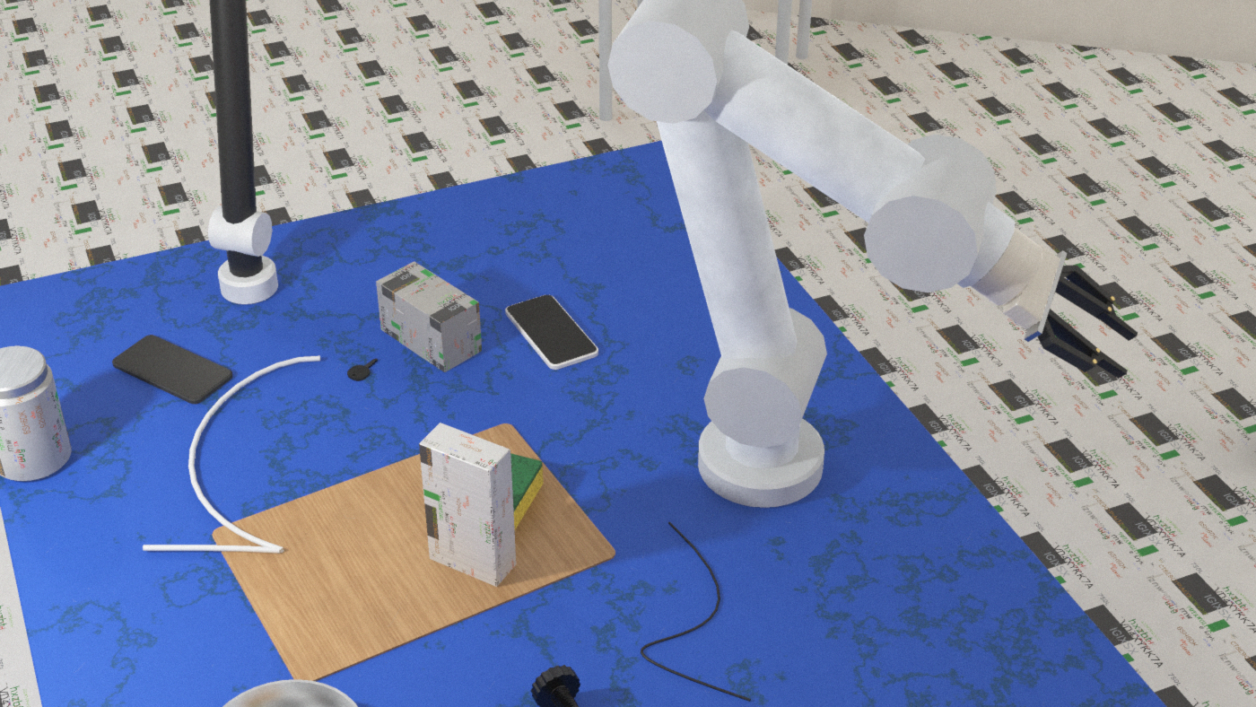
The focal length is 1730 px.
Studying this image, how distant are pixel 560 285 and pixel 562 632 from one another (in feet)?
2.023

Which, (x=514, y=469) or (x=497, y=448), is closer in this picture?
(x=497, y=448)

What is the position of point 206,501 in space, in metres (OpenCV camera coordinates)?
(-0.471, 0.166, 1.939)

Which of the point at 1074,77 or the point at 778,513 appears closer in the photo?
the point at 778,513

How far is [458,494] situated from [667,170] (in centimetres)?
86.2

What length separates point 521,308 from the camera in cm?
223.0

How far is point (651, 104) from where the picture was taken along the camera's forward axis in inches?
66.37

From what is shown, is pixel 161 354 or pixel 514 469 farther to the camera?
pixel 161 354

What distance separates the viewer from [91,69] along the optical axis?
3988 millimetres

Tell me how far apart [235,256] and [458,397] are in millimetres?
365

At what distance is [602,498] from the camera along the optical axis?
1.959 m

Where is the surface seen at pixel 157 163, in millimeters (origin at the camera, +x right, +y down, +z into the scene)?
(-996, -401, 3667)

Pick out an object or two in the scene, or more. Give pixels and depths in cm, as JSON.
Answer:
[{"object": "phone", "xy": [552, 332], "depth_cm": 218.9}]

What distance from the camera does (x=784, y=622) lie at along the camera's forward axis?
71.27 inches

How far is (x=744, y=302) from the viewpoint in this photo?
1.819 meters

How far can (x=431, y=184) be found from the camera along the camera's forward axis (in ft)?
11.833

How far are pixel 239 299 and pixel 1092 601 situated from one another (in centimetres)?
136.9

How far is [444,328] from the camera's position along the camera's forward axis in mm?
2099
